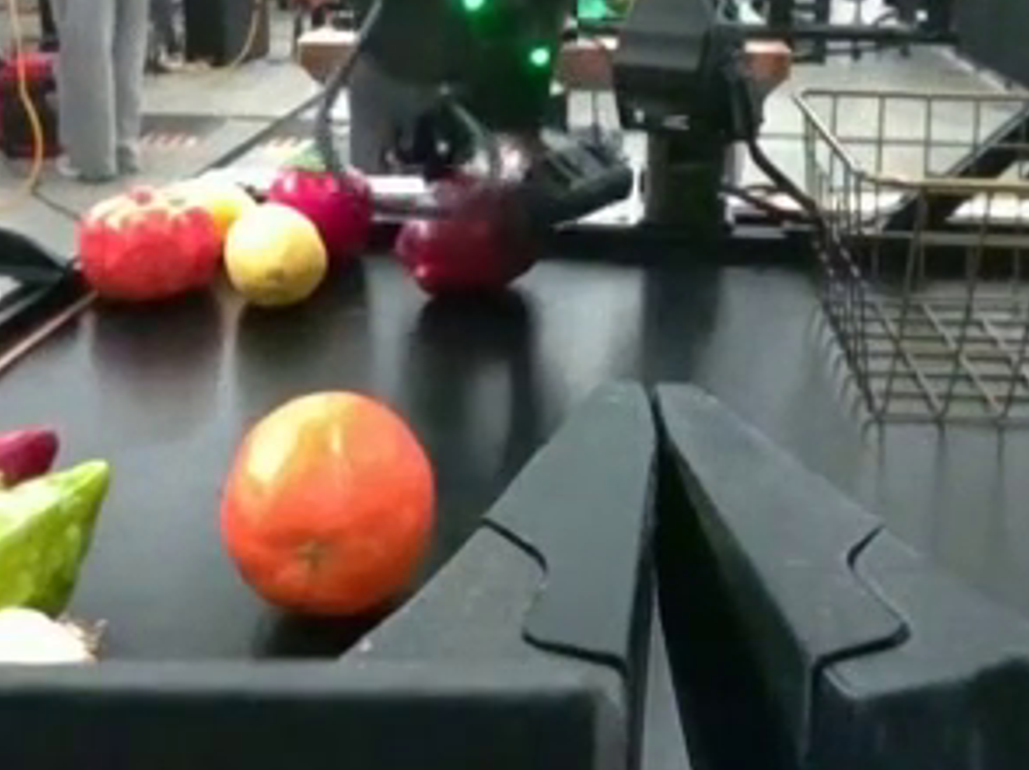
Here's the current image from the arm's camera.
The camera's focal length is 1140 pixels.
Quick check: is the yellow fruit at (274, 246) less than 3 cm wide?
No
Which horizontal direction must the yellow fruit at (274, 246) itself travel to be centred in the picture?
Right
